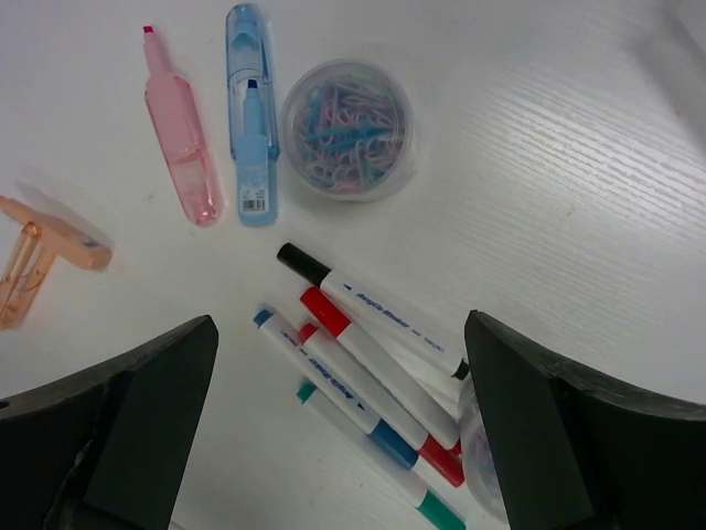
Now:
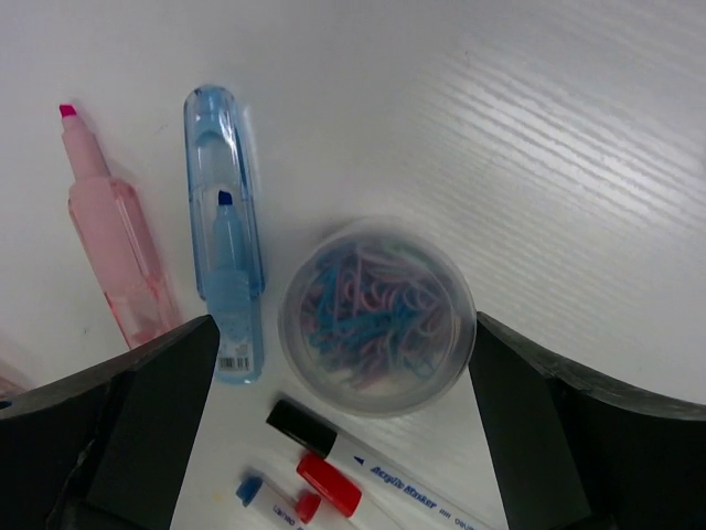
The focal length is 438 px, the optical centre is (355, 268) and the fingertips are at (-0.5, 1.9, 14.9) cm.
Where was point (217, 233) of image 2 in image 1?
[246, 109]
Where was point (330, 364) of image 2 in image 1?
[314, 171]
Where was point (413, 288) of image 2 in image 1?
[374, 113]
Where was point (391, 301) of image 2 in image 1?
[358, 117]
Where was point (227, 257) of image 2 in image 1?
[252, 126]
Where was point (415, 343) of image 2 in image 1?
[376, 151]
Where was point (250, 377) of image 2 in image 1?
[266, 216]
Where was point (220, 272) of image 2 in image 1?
[246, 136]
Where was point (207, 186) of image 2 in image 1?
[240, 75]
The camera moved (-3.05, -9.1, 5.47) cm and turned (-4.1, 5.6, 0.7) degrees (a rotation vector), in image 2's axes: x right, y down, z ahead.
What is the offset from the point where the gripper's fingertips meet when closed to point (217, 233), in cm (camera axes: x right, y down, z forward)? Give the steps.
In image 1: (246, 109)
Lens distortion: small
With the camera's turn undone = (246, 109) rotated by (4.1, -5.6, -0.7) degrees = (193, 69)
Disparity in y = 69 − 233 = -164 px
Pixels from centre = 69 − 268 = -199 px
Depth = (focal length × move down − pixels from centre × move ahead) / disparity = (438 × (-9.1) − (-199) × 5.47) / (-164) = (-3985.8 − (-1088.53)) / (-164) = -2897.27 / (-164) = 17.7 cm
Right of the camera = (x − centre x) × depth / focal length = (217 − 355) × 17.7 / 438 = -5.6 cm
Down from the camera = (y − centre y) × depth / focal length = (233 − 268) × 17.7 / 438 = -1.4 cm
Offset = (right, down, depth) − fingertips = (-5.6, -1.4, 17.7) − (-0.5, 1.9, 14.9) = (-5.1, -3.3, 2.8) cm
Between the fingers? no
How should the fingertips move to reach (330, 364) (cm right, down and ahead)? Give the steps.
In image 1: (314, 171)
Lens distortion: small
With the camera's turn undone = (314, 171) rotated by (4.1, -5.6, -0.7) degrees = (268, 137)
Disparity in y = 137 − 364 = -227 px
Pixels from centre = 137 − 268 = -131 px
Depth = (focal length × move down − pixels from centre × move ahead) / disparity = (438 × (-9.1) − (-131) × 5.47) / (-227) = (-3985.8 − (-716.57)) / (-227) = -3269.23 / (-227) = 14.4 cm
Right of the camera = (x − centre x) × depth / focal length = (330 − 355) × 14.4 / 438 = -0.8 cm
Down from the camera = (y − centre y) × depth / focal length = (364 − 268) × 14.4 / 438 = 3.2 cm
Offset = (right, down, depth) − fingertips = (-0.8, 3.2, 14.4) − (-0.5, 1.9, 14.9) = (-0.3, 1.3, -0.5) cm
Between the fingers? yes
